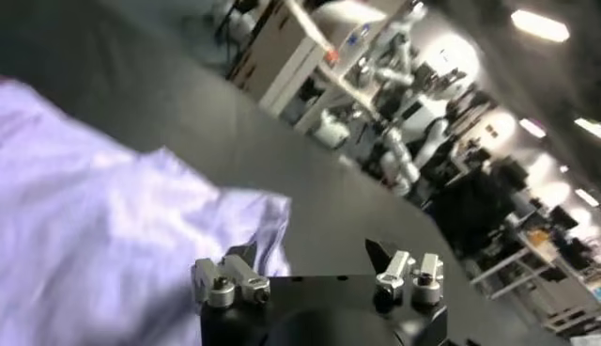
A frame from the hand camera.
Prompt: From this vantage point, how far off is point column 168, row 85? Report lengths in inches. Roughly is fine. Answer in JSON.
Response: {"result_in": 17}

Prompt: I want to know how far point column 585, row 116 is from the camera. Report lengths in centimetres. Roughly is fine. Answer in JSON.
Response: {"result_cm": 444}

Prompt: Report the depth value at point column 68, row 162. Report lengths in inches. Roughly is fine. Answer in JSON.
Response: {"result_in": 9}

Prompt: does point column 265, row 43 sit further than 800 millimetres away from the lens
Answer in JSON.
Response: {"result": true}

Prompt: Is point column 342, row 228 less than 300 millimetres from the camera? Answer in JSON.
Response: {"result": false}

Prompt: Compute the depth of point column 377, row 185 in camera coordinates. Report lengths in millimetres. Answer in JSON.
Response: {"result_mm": 736}

